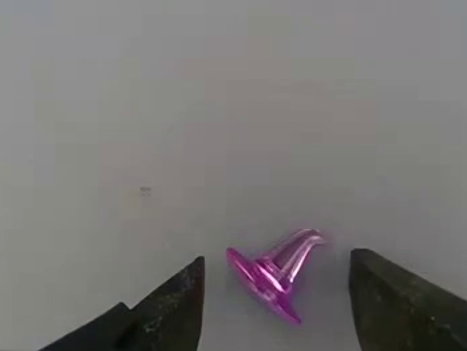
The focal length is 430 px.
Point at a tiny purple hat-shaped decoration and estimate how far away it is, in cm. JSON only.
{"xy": [269, 272], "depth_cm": 10.4}
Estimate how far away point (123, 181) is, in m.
0.111
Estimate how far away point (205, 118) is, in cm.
10.9
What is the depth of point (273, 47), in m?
0.107
